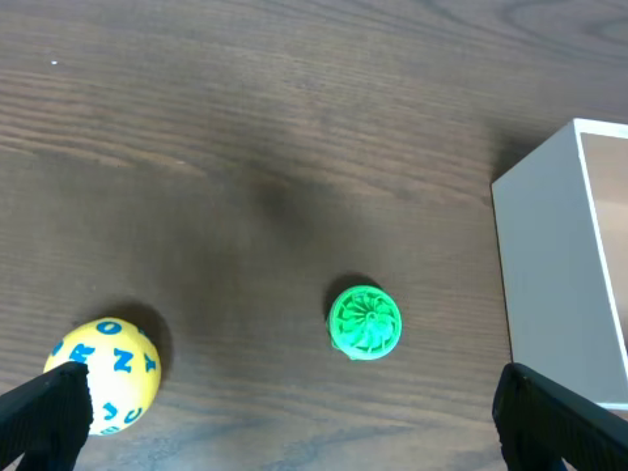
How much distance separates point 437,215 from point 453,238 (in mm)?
24

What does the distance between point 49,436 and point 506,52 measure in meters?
0.525

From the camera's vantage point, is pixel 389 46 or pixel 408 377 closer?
pixel 408 377

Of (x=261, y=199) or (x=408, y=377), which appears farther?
(x=261, y=199)

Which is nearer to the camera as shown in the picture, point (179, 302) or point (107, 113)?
point (179, 302)

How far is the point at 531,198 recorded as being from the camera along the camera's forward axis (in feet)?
1.129

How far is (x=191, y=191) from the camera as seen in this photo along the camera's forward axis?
1.114 feet

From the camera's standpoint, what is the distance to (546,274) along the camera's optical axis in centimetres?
31.7

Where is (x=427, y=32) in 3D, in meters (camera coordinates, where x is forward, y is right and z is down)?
(0.458, 0.119, -0.216)

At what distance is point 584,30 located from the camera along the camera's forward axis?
1.664 feet

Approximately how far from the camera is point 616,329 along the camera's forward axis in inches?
10.02

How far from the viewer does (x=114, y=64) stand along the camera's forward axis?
36.8 centimetres

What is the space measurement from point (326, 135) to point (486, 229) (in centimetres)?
16.3

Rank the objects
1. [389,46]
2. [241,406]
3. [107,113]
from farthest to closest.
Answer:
[389,46]
[107,113]
[241,406]

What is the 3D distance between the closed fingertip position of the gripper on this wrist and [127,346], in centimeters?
17.9

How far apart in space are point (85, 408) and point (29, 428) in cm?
2.1

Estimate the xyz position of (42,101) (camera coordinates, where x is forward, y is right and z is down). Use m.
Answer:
(0.342, -0.229, -0.113)

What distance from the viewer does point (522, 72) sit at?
463 millimetres

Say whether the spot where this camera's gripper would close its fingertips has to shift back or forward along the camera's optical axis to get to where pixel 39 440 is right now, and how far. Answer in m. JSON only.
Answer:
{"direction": "back", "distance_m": 0.020}

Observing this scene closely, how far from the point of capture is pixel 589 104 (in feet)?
1.524

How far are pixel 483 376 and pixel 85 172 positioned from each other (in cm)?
35.0

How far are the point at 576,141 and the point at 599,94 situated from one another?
0.744ft

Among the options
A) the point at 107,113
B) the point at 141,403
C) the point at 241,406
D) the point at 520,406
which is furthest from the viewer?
the point at 107,113

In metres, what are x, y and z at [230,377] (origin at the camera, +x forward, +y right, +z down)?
(0.295, -0.059, 0.100)

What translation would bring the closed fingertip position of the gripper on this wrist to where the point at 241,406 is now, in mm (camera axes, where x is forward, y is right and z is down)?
(195, -43, 84)

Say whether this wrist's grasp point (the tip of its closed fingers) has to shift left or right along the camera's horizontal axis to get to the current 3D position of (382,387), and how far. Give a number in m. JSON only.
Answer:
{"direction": "right", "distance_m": 0.057}

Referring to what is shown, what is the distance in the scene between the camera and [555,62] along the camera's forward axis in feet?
1.569
